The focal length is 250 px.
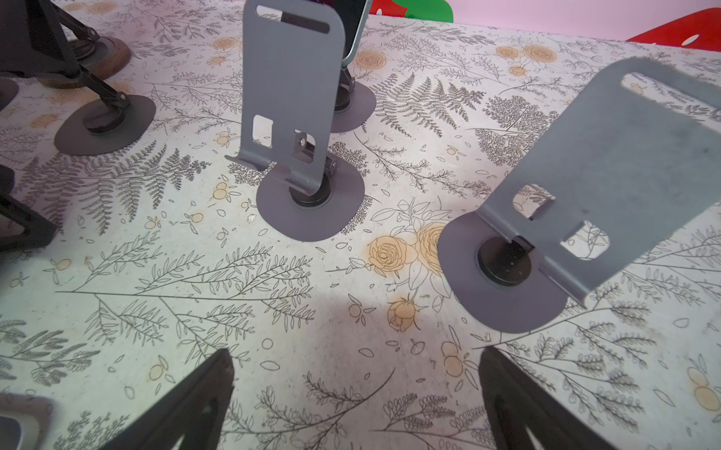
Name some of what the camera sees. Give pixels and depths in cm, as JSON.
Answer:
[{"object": "phone stands", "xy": [292, 89], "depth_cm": 13.4}]

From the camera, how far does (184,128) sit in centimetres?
24.4

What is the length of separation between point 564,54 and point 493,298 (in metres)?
0.336

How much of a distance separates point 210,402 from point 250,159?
0.118 meters

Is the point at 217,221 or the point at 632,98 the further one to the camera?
the point at 217,221

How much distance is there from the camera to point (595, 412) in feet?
0.447

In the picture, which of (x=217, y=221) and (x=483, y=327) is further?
(x=217, y=221)

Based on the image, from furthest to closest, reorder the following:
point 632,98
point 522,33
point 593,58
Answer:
point 522,33 > point 593,58 > point 632,98

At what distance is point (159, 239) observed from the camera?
18.5 centimetres

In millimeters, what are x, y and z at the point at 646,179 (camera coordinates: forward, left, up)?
(100, -116, 14)

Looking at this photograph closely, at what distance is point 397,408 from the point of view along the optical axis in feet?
0.447

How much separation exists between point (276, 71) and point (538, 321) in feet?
0.679

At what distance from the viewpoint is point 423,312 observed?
0.161 meters

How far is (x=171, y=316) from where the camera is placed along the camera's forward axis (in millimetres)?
158

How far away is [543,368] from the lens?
14.6 cm

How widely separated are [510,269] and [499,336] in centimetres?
4.1

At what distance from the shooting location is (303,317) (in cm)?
15.9

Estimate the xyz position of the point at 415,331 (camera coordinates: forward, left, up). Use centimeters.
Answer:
(15.6, -3.6, -6.6)
